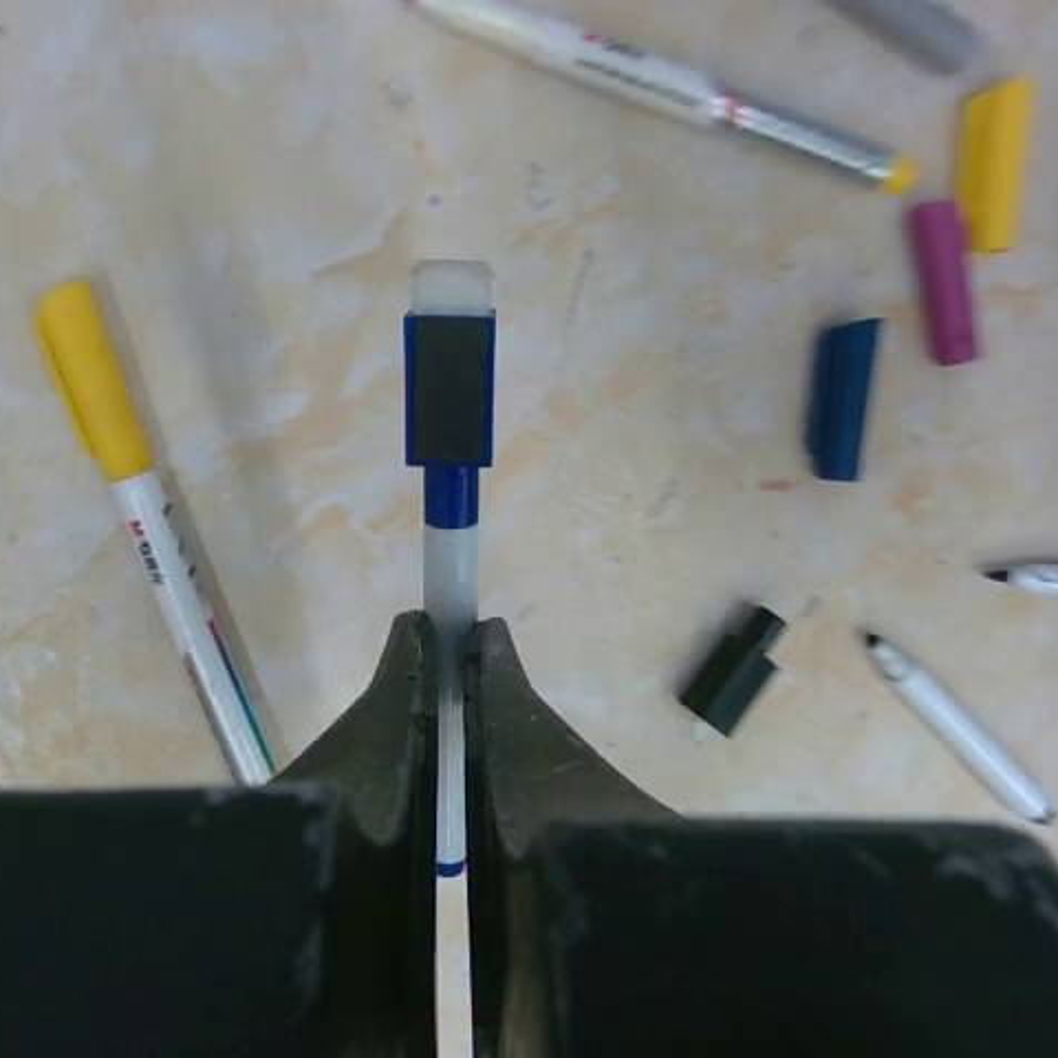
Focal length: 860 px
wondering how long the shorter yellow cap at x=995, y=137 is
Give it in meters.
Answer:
The longest measurement of the shorter yellow cap at x=995, y=137 is around 0.040m.
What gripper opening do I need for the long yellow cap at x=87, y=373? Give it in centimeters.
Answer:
The physical width of the long yellow cap at x=87, y=373 comes out to 1.4cm.
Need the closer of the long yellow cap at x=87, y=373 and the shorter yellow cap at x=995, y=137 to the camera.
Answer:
Weighing the long yellow cap at x=87, y=373 against the shorter yellow cap at x=995, y=137 for camera distance, the nearer is the long yellow cap.
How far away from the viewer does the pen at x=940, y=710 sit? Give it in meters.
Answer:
The z-distance from the camera to the pen at x=940, y=710 is 0.239m.
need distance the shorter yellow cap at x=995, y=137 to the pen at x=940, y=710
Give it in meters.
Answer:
The 3D distance between the shorter yellow cap at x=995, y=137 and the pen at x=940, y=710 comes to 0.151m.
